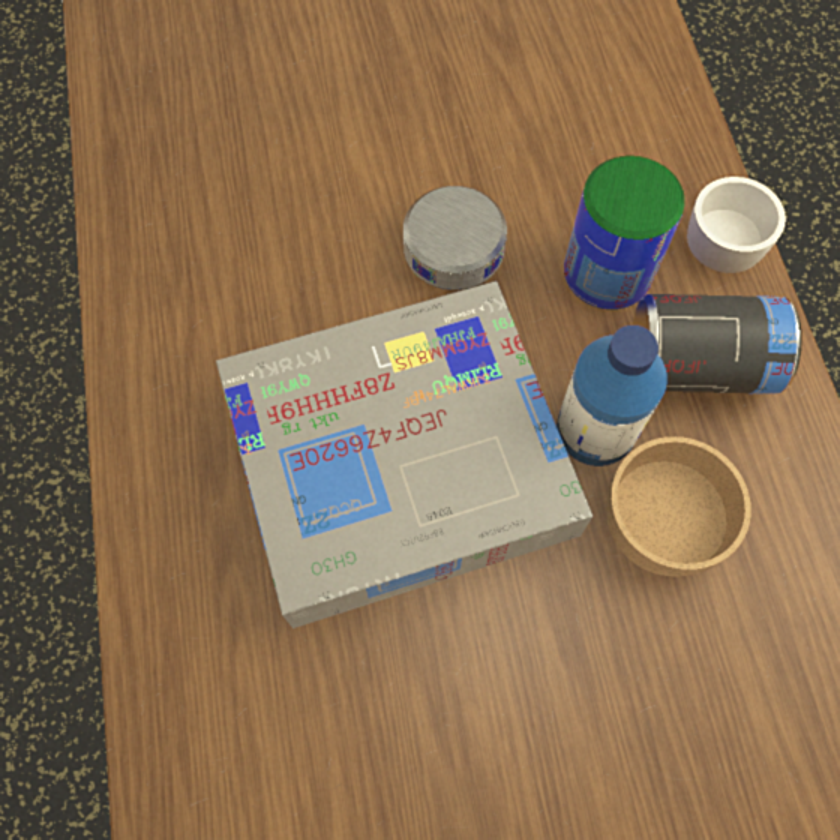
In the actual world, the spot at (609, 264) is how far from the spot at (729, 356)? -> approx. 4.4 inches
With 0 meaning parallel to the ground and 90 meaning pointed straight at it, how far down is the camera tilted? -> approx. 67 degrees
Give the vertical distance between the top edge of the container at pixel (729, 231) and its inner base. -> approx. 1.4 inches
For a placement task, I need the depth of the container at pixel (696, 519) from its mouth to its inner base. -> approx. 1.3 inches
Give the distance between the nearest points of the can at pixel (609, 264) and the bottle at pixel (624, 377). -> approx. 2.9 inches
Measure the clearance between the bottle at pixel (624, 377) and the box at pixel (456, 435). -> approx. 0.5 inches
